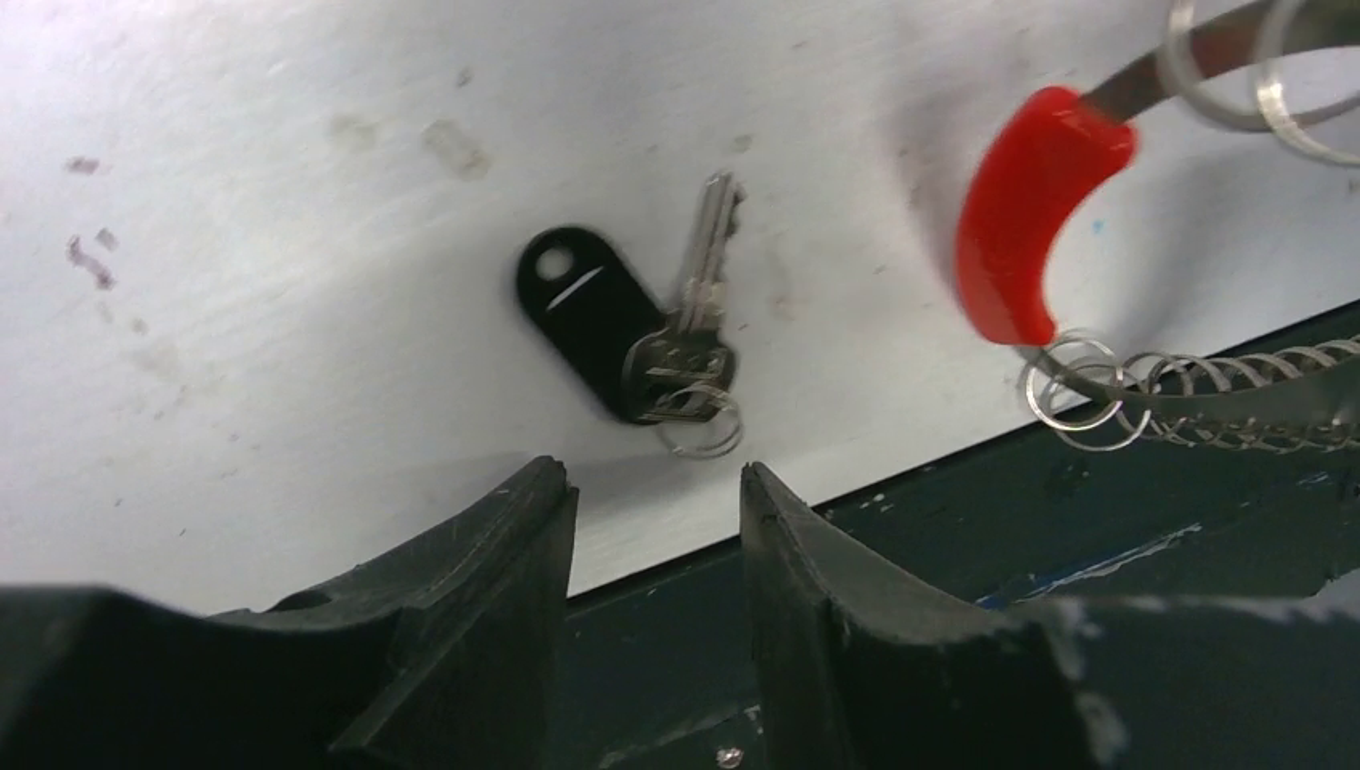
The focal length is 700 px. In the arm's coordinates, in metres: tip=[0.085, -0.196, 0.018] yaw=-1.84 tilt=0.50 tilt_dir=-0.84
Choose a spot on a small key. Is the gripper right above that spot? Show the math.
Small key: at (682, 356)
Going straight down, the gripper lands at: (640, 446)
Gap right in the image ~ 0.009 m
Gap up in the image ~ 0.023 m
Image right, in the arm's axes = (cos(yaw), sin(yaw)) = (cos(-1.84), sin(-1.84)) = (-0.266, -0.964)
Image up, in the arm's axes = (-sin(yaw), cos(yaw)) = (0.964, -0.266)
Move = gap right * image right + gap up * image up = 0.009 * (-0.266, -0.964) + 0.023 * (0.964, -0.266) = (0.020, -0.015) m
New position = tip + move = (0.085, -0.196) + (0.020, -0.015) = (0.105, -0.211) m
Distance to move = sqrt(0.020**2 + (-0.015)**2) = 0.025 m
Lined up (within 0.02 m)? 0.025 >= 0.02, so no
